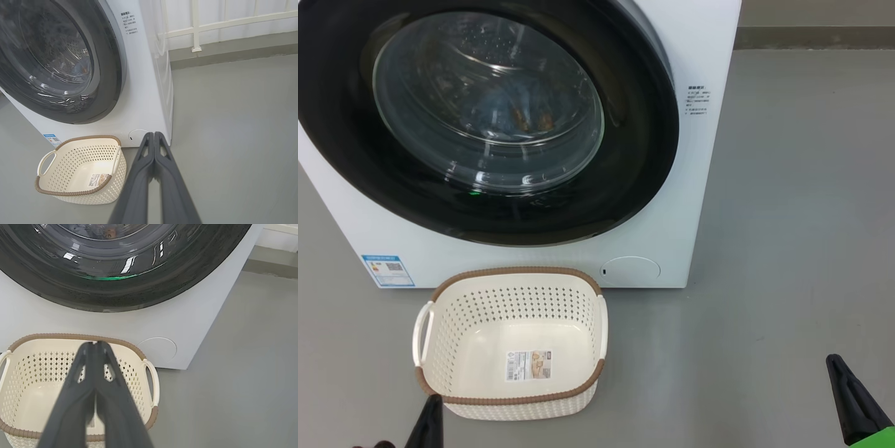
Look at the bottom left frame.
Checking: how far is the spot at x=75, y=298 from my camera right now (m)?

The depth is 0.432 m.

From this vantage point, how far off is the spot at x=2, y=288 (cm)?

43.1 cm.

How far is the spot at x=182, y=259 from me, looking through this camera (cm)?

About 41.1 cm.

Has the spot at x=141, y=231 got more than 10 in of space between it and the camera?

Yes.

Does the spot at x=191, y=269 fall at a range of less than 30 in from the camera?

Yes.

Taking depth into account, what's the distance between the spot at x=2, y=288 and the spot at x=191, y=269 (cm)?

Looks like 35.5 cm.

